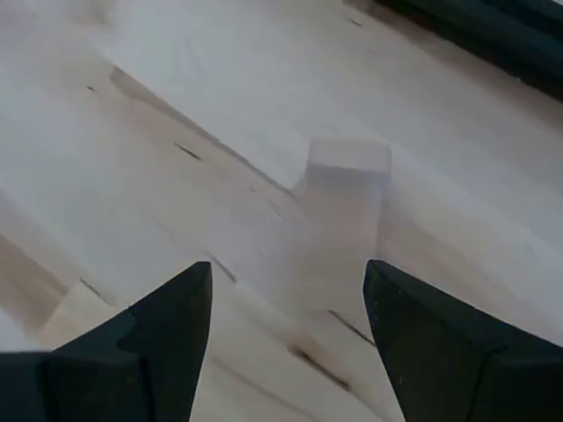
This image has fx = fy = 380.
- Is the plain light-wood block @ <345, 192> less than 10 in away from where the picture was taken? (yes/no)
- Yes
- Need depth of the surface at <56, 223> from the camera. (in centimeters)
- 17.9 cm
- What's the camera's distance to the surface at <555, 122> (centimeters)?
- 16.4 cm
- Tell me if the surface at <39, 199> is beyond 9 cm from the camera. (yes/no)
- Yes
